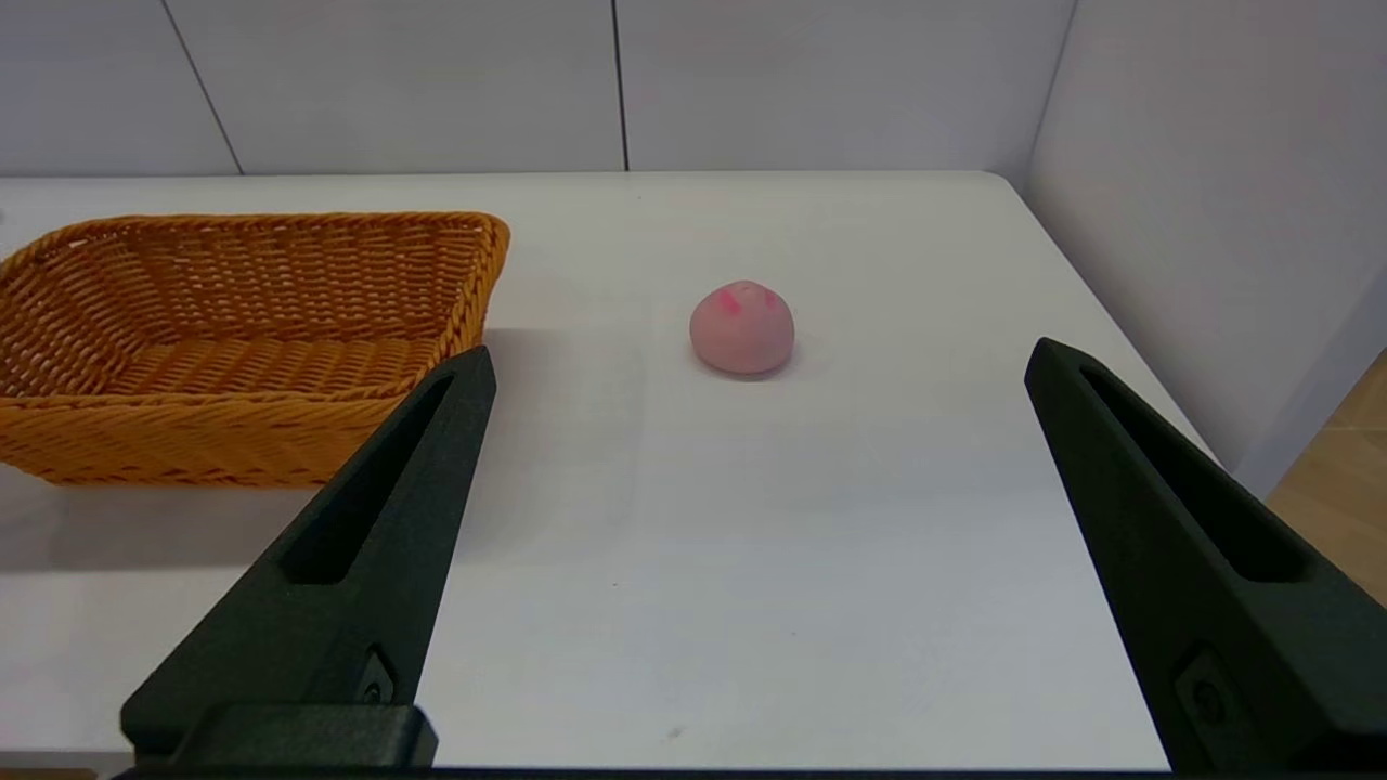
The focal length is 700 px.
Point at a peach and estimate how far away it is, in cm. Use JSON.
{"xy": [742, 327], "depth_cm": 39.9}
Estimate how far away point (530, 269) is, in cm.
52.7
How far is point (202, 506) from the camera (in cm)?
34.6
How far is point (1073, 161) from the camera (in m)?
0.57
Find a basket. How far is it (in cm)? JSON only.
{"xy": [218, 432], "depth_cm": 30.4}
